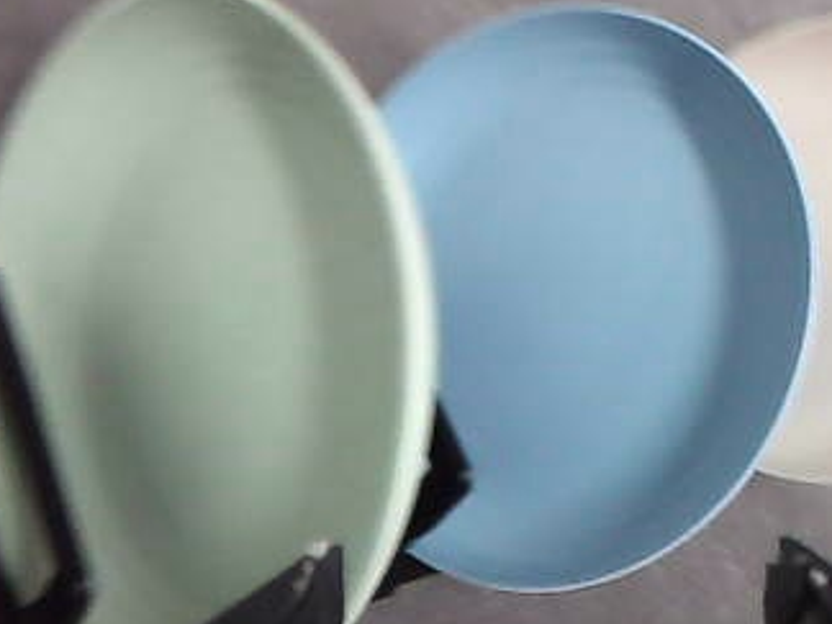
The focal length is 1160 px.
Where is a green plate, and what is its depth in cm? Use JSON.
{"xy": [199, 234], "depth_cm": 34.5}
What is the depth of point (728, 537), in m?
0.52
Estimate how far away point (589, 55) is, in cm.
40.5
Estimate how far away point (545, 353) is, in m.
0.41
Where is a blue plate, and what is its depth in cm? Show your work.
Location: (604, 178)
Edges: (588, 7), (624, 570)
Size in the image = √((624 - 588)² + (570 - 7)²) = 564 px
Real size ≈ 18.8 cm
Depth = focal length · real size / size in the image = 1160 · 18.8 / 564 = 38.7 cm
